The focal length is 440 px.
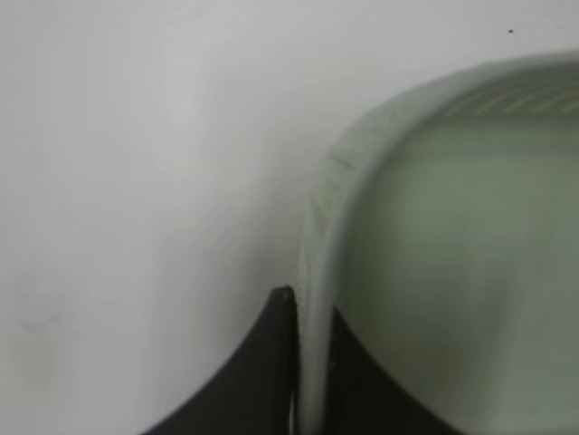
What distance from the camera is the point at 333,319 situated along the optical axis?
3.88 inches

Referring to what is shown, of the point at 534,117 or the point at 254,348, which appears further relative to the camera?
the point at 534,117

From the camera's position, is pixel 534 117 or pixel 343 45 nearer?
pixel 534 117

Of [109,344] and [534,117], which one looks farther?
[109,344]

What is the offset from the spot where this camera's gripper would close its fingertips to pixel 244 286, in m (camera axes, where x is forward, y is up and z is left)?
(0.106, -0.011, 0.025)

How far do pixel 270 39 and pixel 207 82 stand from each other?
3.6 cm

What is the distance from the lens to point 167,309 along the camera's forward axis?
0.733 feet

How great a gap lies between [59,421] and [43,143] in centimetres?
13.9

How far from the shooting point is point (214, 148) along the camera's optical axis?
216 mm

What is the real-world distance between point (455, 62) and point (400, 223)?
0.10m

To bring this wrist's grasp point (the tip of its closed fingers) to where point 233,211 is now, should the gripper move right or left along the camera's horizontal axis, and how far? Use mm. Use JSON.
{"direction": "left", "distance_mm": 30}

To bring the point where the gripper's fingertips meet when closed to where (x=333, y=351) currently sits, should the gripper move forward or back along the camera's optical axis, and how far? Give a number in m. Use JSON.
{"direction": "back", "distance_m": 0.035}

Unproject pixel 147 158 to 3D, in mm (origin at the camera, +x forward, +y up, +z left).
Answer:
(213, 21, 68)

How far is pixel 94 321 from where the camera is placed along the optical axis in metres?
0.22

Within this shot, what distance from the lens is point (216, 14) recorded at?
8.23 inches

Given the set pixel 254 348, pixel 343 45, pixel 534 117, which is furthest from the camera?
pixel 343 45

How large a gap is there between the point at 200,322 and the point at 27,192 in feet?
0.34

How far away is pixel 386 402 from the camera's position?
70 mm

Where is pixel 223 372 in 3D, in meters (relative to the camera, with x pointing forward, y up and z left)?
(0.079, -0.030, 0.012)

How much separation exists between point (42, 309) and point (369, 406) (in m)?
0.20

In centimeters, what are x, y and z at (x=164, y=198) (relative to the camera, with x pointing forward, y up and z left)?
(21.6, 0.2, 6.1)

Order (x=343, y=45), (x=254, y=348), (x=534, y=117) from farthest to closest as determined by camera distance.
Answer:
(x=343, y=45) > (x=534, y=117) > (x=254, y=348)

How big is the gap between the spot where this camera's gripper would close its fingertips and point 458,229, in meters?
0.09

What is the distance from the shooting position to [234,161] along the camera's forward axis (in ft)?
0.72

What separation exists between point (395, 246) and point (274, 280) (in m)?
0.07

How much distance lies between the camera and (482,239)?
0.18 meters

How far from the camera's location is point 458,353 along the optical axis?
0.629 feet
